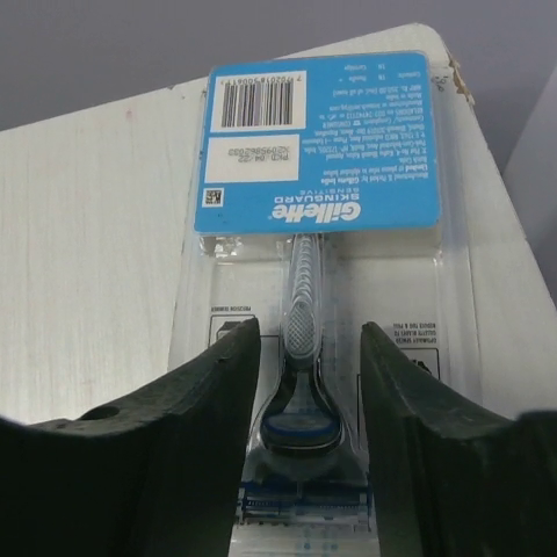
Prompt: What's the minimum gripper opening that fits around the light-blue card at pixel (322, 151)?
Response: 7.8 centimeters

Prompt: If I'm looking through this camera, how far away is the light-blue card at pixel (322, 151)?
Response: 14.8 centimeters

